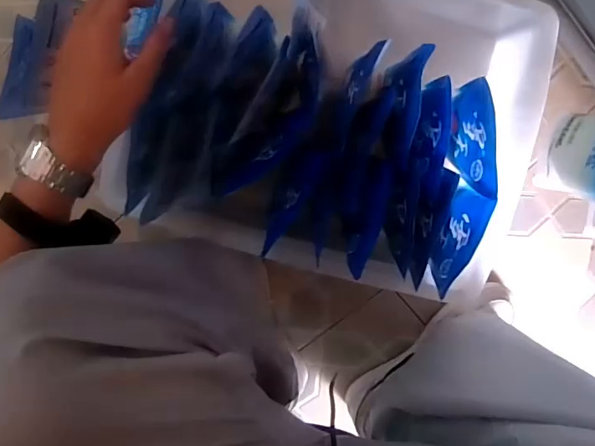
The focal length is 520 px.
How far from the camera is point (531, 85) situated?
0.482m

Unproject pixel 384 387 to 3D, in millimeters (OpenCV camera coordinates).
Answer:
(107, 211, 627)

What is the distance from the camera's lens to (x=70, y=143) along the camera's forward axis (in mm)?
349

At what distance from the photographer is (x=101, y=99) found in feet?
1.141

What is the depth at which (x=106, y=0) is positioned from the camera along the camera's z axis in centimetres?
35.0

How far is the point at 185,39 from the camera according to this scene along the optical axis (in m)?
0.456

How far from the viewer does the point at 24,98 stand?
460mm

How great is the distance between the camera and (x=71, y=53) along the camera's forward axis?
1.146 ft

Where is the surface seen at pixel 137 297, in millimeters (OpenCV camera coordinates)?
(-105, 51, 330)

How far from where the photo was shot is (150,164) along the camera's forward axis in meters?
0.489

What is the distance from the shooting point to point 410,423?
551mm
